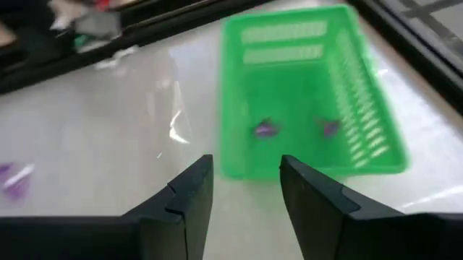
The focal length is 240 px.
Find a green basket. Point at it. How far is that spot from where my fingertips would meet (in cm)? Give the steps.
Where the fingertips would meet: pixel (253, 167), depth ≈ 10.9 cm
Green basket: pixel (304, 94), depth ≈ 23.1 cm
Ahead = object depth − fingertip depth = 23.1 − 10.9 = 12.2 cm
Right of the fingertips ≈ 6.2 cm
Down from the fingertips ≈ -5.2 cm
Distance = √(ahead² + right² + down²) = √(12.2² + 6.2² + (-5.2)²) = 14.6 cm
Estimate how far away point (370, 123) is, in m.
0.166
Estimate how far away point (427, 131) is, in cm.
19.8
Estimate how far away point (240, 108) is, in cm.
21.4
